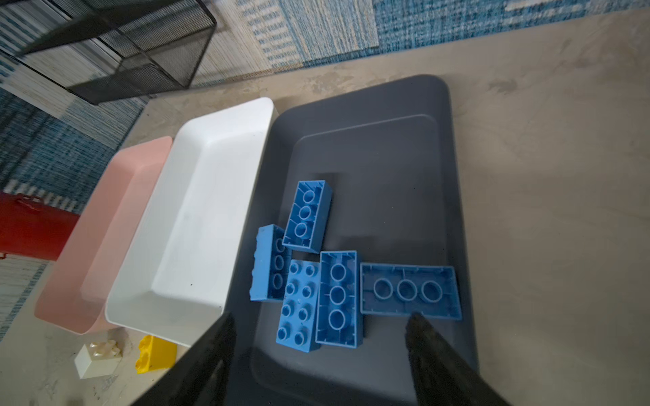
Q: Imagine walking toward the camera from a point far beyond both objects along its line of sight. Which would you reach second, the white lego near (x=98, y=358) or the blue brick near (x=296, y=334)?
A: the blue brick
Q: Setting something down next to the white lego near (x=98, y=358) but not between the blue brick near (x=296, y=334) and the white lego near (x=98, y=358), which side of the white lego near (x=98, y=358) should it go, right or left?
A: left
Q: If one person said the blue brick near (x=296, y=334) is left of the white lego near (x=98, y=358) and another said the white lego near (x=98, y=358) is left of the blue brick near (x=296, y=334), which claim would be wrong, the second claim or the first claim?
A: the first claim
